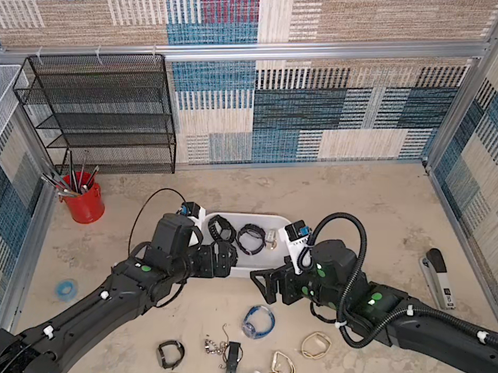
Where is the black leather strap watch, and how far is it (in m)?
(233, 355), 0.869 m
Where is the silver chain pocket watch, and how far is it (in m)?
(210, 347), 0.877 m
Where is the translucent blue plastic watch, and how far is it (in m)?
(259, 322), 0.920 m
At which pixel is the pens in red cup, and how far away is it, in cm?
(75, 187), 107.0 cm
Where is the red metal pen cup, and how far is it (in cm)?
(87, 206), 110.2 cm
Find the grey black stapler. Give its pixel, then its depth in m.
(434, 264), 0.958 m
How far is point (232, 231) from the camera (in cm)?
102.9
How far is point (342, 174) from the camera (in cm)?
121.2
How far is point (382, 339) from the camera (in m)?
0.597
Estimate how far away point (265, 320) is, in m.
0.921
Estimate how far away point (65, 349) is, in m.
0.462
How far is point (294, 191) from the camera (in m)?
1.172
